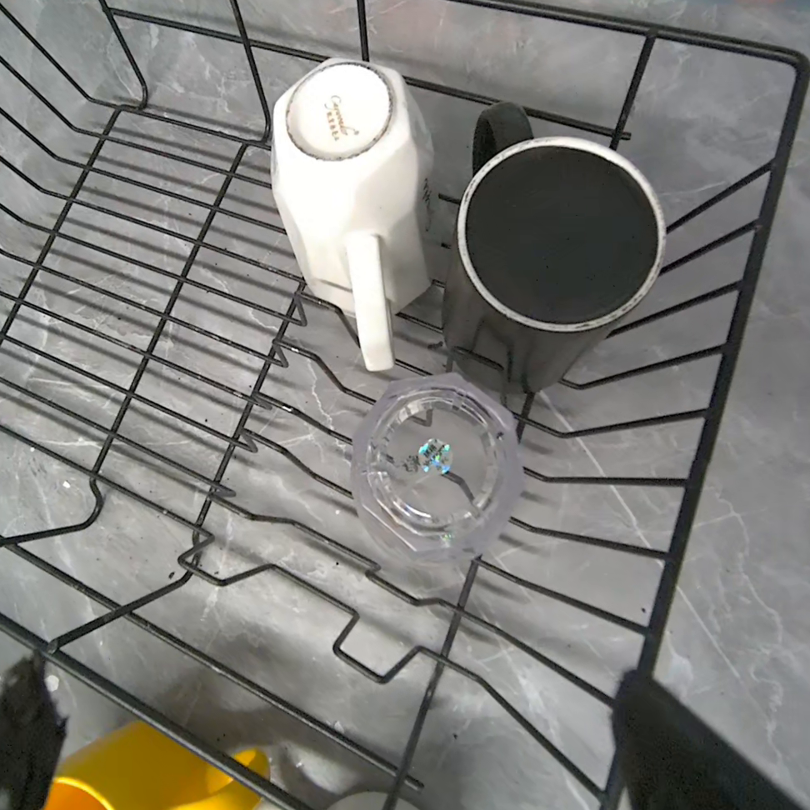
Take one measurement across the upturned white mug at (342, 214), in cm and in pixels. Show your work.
Actual size ≈ 6.8 cm
Opposite edges: (278, 213), (428, 216)
Apparent size = √((428 - 278)² + (216 - 213)²) = 150 px
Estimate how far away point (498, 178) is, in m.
0.229
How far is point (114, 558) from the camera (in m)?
0.350
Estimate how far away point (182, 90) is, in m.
0.435
